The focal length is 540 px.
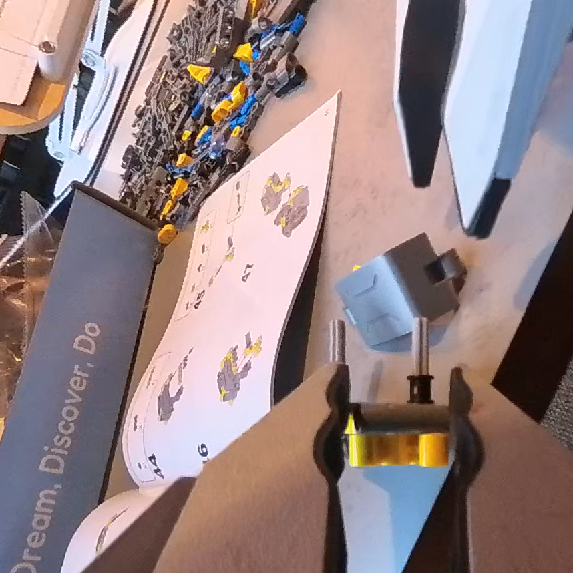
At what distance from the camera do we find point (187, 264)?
1.181ft

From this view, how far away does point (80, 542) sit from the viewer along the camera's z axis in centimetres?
24.7

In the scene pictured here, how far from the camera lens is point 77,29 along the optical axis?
616 millimetres

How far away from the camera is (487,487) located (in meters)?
0.081

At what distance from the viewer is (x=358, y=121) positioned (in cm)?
25.8

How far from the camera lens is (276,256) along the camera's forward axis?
0.858 ft

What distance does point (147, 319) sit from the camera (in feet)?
1.240

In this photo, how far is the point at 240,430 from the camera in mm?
210

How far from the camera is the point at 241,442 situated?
0.102m
